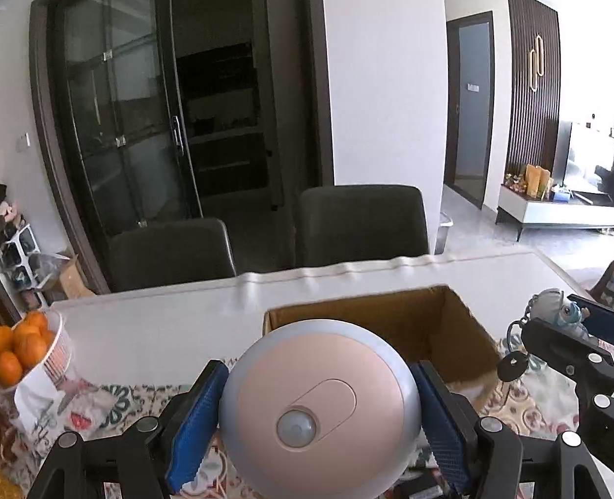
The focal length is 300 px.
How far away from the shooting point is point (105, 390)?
387 mm

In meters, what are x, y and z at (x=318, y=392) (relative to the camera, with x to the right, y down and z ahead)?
(0.003, 0.041, 0.080)

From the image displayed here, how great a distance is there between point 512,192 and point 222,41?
10.316ft

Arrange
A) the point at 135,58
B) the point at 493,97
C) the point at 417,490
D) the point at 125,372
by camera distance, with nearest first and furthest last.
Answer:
1. the point at 417,490
2. the point at 125,372
3. the point at 135,58
4. the point at 493,97

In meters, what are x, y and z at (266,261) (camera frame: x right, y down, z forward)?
(-0.283, 0.082, 2.102)

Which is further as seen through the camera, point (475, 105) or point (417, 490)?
point (475, 105)

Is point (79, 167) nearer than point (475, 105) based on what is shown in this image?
Yes

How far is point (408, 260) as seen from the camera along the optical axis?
2.266 ft

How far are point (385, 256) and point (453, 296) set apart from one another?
51.3 cm

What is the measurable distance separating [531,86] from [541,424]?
282.3 cm

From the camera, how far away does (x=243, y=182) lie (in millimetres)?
3348

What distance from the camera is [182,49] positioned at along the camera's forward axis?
2.501 meters

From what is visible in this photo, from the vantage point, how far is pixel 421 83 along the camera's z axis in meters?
1.239

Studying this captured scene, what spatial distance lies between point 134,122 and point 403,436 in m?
1.718

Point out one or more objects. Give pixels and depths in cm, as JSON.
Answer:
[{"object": "round pink lamp", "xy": [319, 414], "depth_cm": 7.6}]

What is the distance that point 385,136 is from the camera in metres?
1.370

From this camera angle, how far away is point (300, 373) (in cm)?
8.5

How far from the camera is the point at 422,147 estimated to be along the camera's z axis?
1.405 m
